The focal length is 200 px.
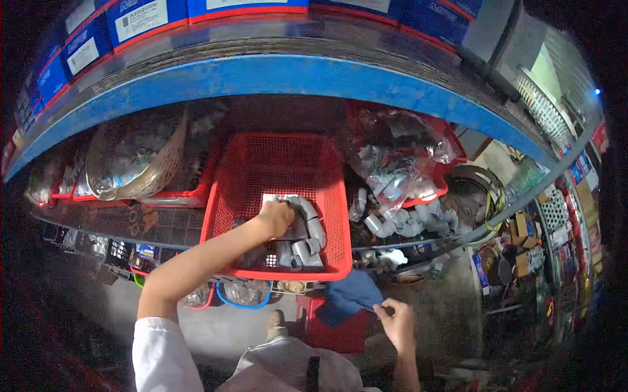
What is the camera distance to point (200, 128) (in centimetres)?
42.6

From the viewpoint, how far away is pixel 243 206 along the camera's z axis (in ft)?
1.581

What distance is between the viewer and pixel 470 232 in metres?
0.534

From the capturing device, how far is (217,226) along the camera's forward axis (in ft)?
1.252

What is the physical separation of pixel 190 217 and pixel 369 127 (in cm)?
49.8

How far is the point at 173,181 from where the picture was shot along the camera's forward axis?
1.224 feet

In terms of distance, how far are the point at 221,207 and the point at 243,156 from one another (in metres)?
0.141

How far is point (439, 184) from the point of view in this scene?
1.675ft

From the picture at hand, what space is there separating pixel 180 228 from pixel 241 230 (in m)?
0.261

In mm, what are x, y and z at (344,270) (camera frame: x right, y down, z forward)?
(65, 127, 333)

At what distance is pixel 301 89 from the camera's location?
0.118 meters

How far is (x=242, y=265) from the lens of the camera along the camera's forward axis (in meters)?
0.385

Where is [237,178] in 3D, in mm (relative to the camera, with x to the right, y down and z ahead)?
(-176, -49, 478)

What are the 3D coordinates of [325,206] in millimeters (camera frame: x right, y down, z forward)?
(44, 19, 500)

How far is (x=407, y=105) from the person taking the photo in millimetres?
130
